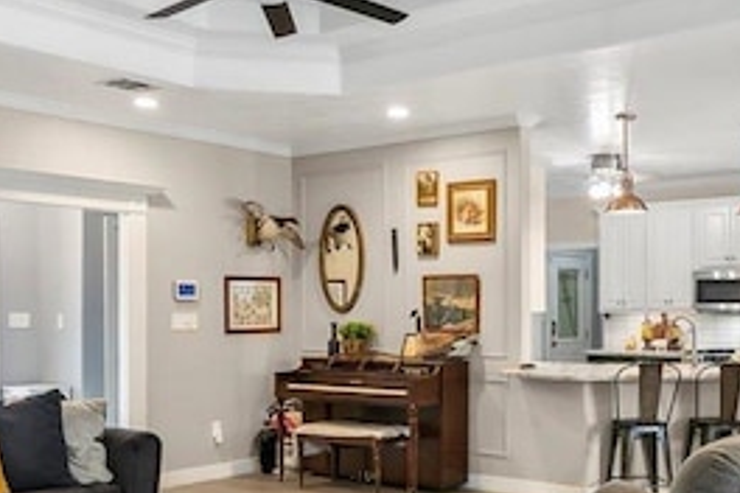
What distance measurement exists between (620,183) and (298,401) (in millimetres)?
3038

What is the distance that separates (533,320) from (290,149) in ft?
8.60

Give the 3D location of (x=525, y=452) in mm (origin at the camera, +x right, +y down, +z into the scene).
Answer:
(1105, 1461, 6603)

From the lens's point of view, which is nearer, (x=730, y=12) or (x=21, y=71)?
(x=730, y=12)

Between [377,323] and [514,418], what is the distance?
1.50m

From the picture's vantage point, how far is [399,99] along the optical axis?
20.3 ft

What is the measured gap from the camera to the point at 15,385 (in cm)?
943

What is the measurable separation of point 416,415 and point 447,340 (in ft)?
2.07

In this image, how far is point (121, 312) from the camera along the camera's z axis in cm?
729

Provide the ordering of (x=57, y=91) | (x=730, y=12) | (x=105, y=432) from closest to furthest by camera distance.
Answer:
(x=730, y=12), (x=105, y=432), (x=57, y=91)

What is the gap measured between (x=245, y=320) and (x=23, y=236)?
2.86 metres

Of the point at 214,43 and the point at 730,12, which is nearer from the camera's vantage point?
the point at 730,12

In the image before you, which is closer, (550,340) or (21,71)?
(21,71)

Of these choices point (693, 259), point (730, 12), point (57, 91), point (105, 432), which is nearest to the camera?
point (730, 12)

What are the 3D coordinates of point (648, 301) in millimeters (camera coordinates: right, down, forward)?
(2863, 557, 9475)

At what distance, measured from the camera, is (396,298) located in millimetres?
7531

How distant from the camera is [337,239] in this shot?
7947 millimetres

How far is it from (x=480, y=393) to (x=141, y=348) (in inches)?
97.1

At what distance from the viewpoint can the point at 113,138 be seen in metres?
7.22

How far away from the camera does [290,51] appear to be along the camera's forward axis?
607cm

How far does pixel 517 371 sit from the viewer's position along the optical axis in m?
6.54

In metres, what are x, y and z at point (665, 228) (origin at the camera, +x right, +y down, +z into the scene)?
(3.00, -0.19, 9.37)

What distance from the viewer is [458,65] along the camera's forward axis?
213 inches
